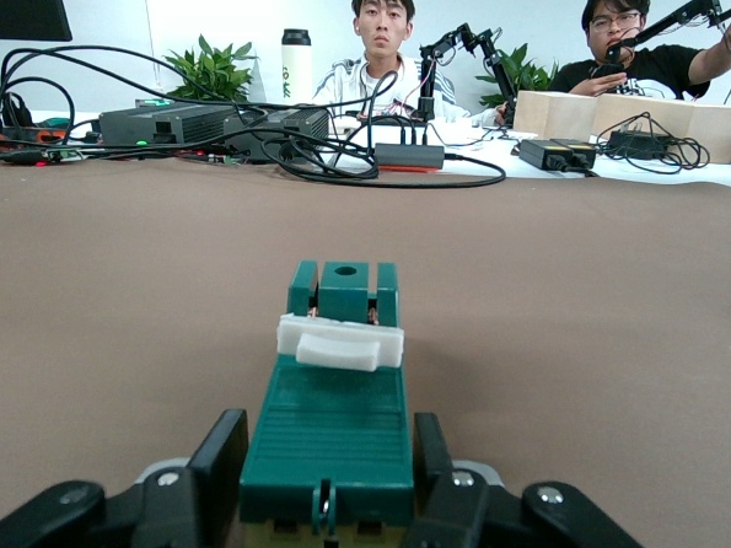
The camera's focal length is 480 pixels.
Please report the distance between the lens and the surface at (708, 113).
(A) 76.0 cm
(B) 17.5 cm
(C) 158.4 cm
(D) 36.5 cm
A
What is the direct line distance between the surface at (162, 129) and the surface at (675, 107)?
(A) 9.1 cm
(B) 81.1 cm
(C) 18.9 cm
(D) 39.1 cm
B
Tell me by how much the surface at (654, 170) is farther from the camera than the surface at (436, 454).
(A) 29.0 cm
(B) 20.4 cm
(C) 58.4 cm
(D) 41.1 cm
C
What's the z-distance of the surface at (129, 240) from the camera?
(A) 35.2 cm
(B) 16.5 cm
A
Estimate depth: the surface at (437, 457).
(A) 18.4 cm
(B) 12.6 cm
B
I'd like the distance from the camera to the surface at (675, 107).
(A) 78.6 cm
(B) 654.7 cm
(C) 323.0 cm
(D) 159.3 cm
A
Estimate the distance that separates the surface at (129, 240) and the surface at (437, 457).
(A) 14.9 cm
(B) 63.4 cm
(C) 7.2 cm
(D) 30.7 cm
D
